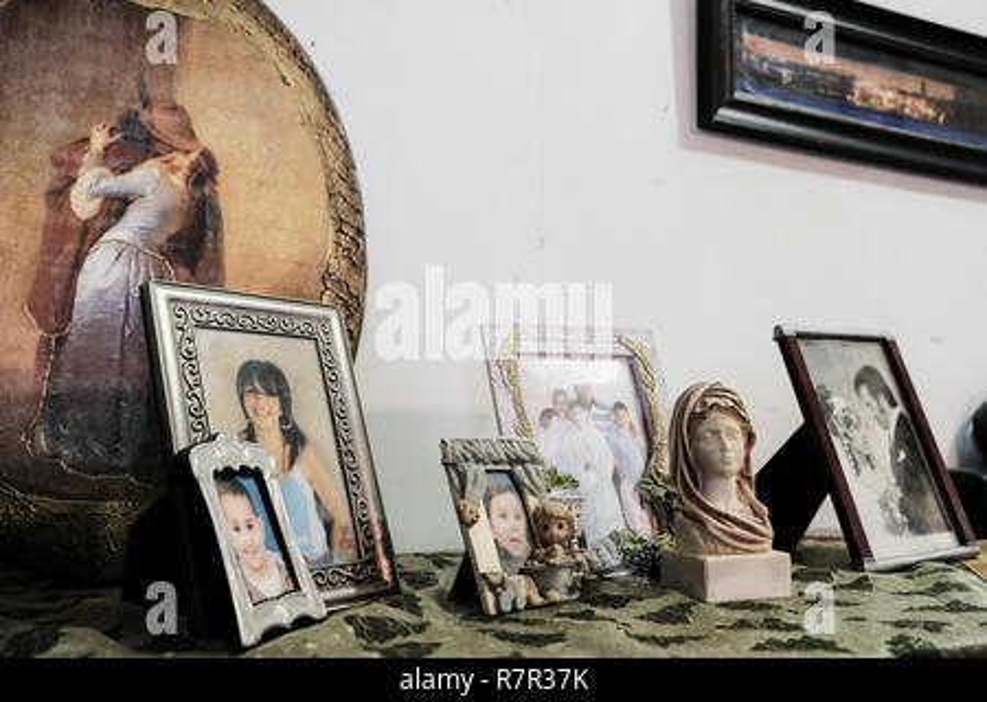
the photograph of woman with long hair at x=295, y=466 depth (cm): 74
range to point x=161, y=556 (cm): 68
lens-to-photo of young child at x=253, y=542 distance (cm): 67
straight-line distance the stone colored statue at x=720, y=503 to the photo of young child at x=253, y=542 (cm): 34
